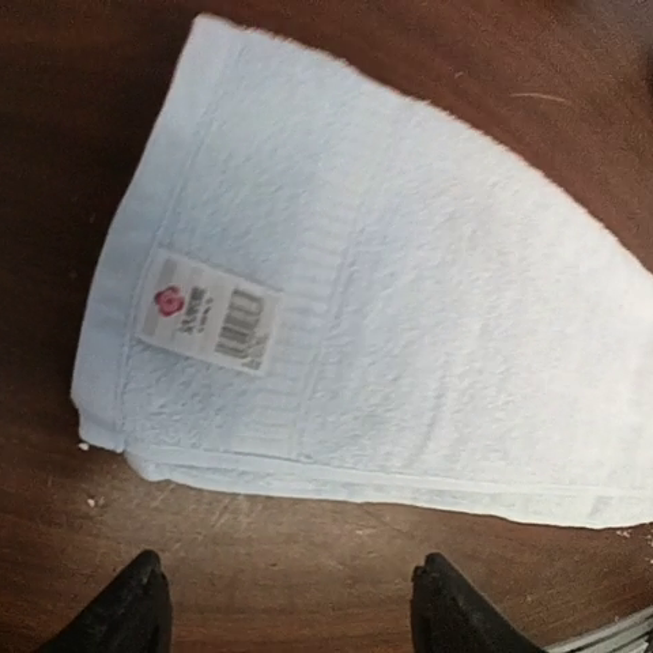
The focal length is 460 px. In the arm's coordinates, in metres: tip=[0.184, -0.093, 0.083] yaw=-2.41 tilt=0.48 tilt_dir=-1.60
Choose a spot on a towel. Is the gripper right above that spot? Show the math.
Towel: at (351, 305)
Going straight down, the gripper lands at: (222, 469)
Offset right in the picture ~ 0.050 m
Offset up in the picture ~ 0.060 m
Picture right, in the arm's axes = (cos(yaw), sin(yaw)) = (cos(-2.41), sin(-2.41)) = (-0.744, -0.668)
Picture up, in the arm's axes = (-sin(yaw), cos(yaw)) = (0.668, -0.744)
Move = offset right * picture right + offset up * picture up = 0.050 * (-0.744, -0.668) + 0.060 * (0.668, -0.744) = (0.003, -0.078) m
Target = tip + move = (0.184, -0.093) + (0.003, -0.078) = (0.187, -0.171) m
Length of the move = sqrt(0.003**2 + (-0.078)**2) = 0.078 m
Lined up (within 0.02 m)? 0.078 >= 0.02, so no
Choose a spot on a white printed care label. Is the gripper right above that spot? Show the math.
White printed care label: at (200, 312)
Going straight down, the gripper lands at: (222, 469)
Offset right in the picture ~ -0.007 m
Offset up in the picture ~ 0.058 m
Picture right, in the arm's axes = (cos(yaw), sin(yaw)) = (cos(-2.41), sin(-2.41)) = (-0.744, -0.668)
Picture up, in the arm's axes = (-sin(yaw), cos(yaw)) = (0.668, -0.744)
Move = offset right * picture right + offset up * picture up = -0.007 * (-0.744, -0.668) + 0.058 * (0.668, -0.744) = (0.044, -0.038) m
Target = tip + move = (0.184, -0.093) + (0.044, -0.038) = (0.228, -0.131) m
Length of the move = sqrt(0.044**2 + (-0.038)**2) = 0.058 m
Lined up (within 0.02 m)? 0.058 >= 0.02, so no
